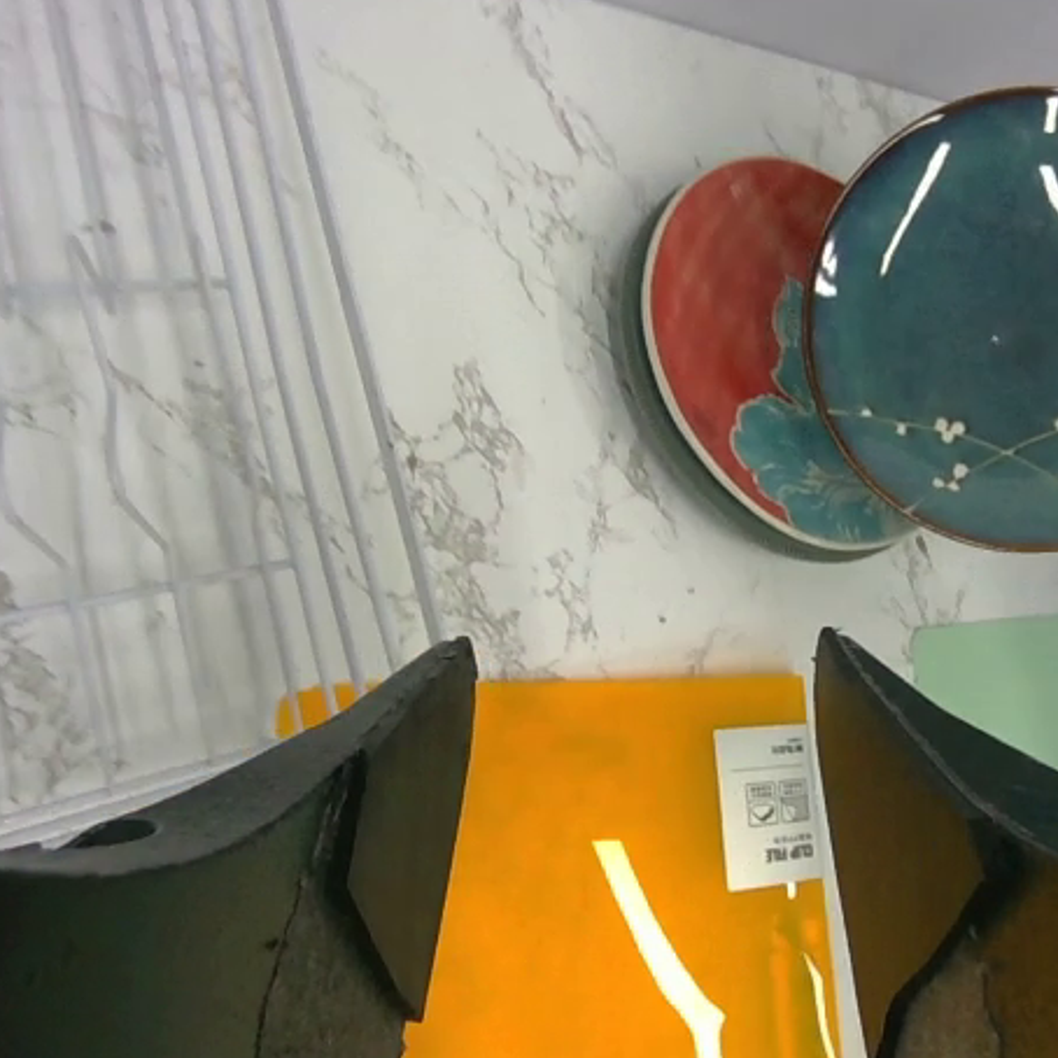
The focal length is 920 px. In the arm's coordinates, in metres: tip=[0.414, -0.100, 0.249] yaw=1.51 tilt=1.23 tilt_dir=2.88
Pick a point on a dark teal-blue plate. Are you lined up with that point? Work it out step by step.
Dark teal-blue plate: pixel (1040, 227)
Going straight down, the gripper lands at: (343, 757)
Offset right in the picture ≈ 0.279 m
Offset up in the picture ≈ 0.250 m
Picture right, in the arm's axes = (cos(yaw), sin(yaw)) = (cos(1.51), sin(1.51)) = (0.061, 0.998)
Picture up, in the arm's axes = (-sin(yaw), cos(yaw)) = (-0.998, 0.061)
Move = offset right * picture right + offset up * picture up = 0.279 * (0.061, 0.998) + 0.250 * (-0.998, 0.061) = (-0.232, 0.294) m
Goal = tip + move = (0.414, -0.100) + (-0.232, 0.294) = (0.182, 0.194) m
Distance to move = sqrt((-0.232)^2 + 0.294^2) = 0.375 m
Lined up (within 0.02 m)? 0.375 >= 0.02, so no
